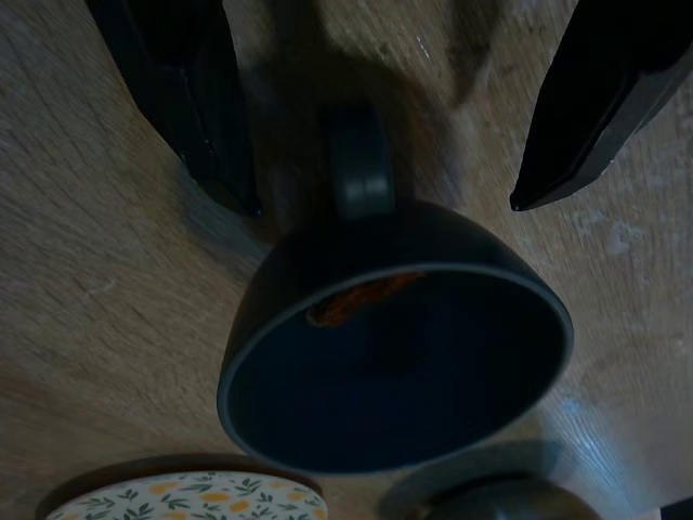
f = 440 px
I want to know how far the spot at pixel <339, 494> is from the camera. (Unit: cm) 28.3 cm
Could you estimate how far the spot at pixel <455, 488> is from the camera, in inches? 12.2 in
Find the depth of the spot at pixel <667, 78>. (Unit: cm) 6.3 cm
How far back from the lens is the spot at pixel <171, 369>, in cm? 18.5 cm
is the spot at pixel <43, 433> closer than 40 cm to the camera Yep
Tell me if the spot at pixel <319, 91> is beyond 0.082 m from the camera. Yep
